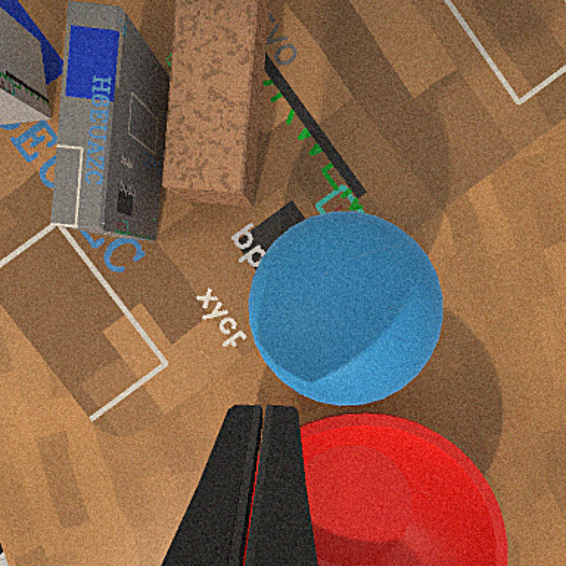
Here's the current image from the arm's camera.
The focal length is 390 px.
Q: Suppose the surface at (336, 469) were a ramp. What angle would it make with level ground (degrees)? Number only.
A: 0
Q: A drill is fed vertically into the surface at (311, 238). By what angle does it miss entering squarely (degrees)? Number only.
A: 51
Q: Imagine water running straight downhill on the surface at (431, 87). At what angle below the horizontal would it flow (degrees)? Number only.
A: 0
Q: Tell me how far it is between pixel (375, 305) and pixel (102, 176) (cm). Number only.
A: 7.9
